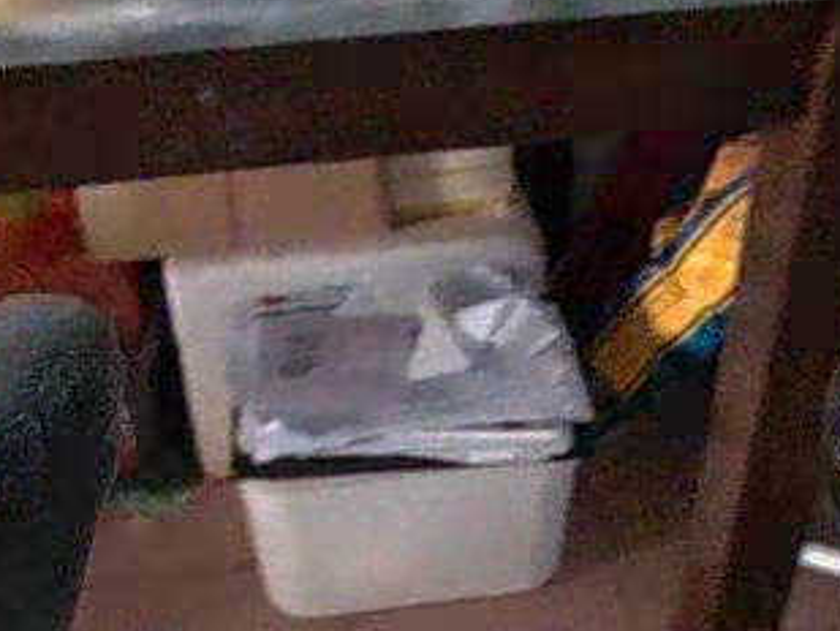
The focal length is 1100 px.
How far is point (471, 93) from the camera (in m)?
0.547
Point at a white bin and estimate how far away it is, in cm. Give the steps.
Position in the image: (360, 542)
Edges: (257, 548), (564, 530)
Apparent size = sqrt((564 - 257)**2 + (548 - 530)**2) = 308 px
Actual size ~ 29.1 cm
Depth = focal length * actual size / apparent size = 1100 * 29.1 / 308 = 103.9 cm
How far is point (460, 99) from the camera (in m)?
0.549
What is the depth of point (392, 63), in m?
0.527
